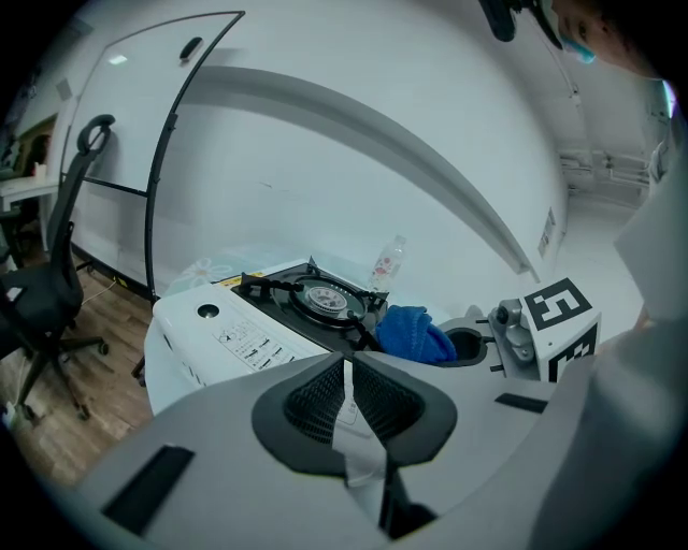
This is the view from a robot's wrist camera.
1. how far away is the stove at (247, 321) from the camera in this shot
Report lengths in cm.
15.1
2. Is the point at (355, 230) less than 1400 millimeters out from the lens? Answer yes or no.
Yes
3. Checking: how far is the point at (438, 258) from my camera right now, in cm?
104.4
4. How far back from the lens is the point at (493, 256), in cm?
116.5
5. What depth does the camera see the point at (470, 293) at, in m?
1.257
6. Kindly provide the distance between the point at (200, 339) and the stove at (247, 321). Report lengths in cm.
5.1
